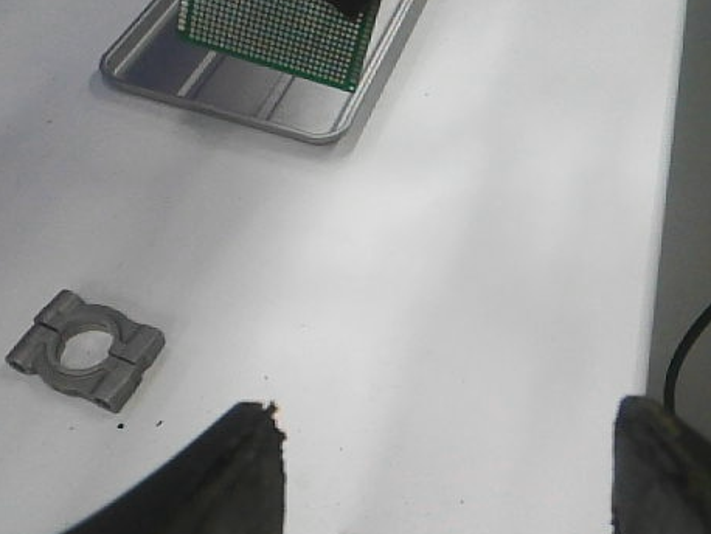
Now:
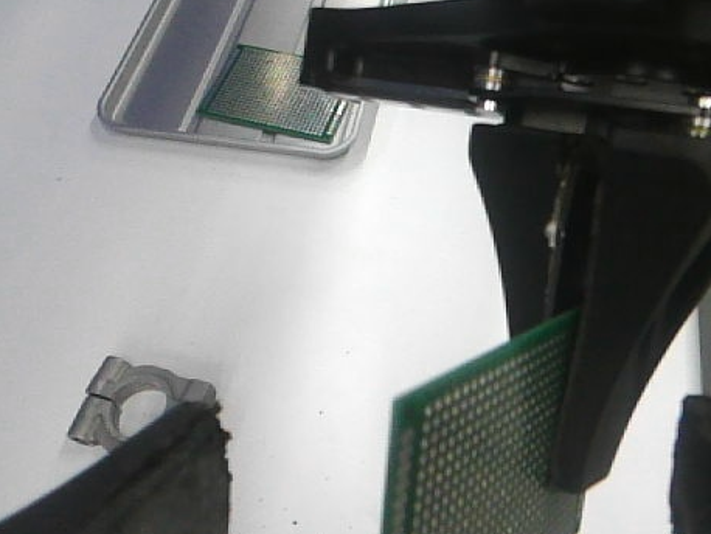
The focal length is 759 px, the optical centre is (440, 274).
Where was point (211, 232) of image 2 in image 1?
[190, 193]
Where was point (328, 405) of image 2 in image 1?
[274, 372]
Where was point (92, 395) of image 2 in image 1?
[39, 323]
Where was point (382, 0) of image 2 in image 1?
[395, 12]
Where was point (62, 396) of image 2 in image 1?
[9, 322]
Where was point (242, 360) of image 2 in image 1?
[197, 317]
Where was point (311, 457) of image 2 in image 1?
hidden
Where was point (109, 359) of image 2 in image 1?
[63, 292]
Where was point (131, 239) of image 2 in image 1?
[108, 187]
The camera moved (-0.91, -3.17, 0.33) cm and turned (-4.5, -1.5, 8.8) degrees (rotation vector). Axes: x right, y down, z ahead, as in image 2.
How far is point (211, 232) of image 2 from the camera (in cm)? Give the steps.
In image 1: (190, 193)
Lens distortion: small
With the camera's turn undone = (190, 193) rotated by (4.5, 1.5, -8.8) degrees = (196, 171)
Disparity in y = 171 - 232 = -61 px
Pixels from centre = 171 - 274 = -103 px
Depth = (focal length * move down - pixels from centre * move ahead) / disparity = (759 * (-3.17) - (-103) * 0.33) / (-61) = (-2406.03 - (-33.99)) / (-61) = -2372.04 / (-61) = 38.9 cm
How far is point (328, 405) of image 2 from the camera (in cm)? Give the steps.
In image 1: (274, 372)
Lens distortion: small
With the camera's turn undone = (274, 372) rotated by (4.5, 1.5, -8.8) degrees = (308, 334)
Disparity in y = 334 - 405 = -71 px
Pixels from centre = 334 - 274 = 60 px
Depth = (focal length * move down - pixels from centre * move ahead) / disparity = (759 * (-3.17) - 60 * 0.33) / (-71) = (-2406.03 - 19.8) / (-71) = -2425.83 / (-71) = 34.2 cm
